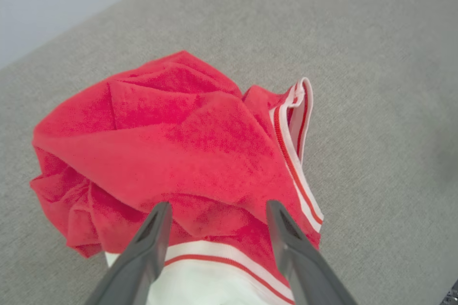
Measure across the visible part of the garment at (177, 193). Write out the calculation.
Physical span: about 19.3 cm
Opposite edges: (40, 163), (320, 226)
Span in pixels = sqrt((320 - 40)^2 + (226 - 163)^2) = 287 px
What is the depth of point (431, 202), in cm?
23.7
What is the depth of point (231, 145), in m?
0.136
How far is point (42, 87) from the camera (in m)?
0.236
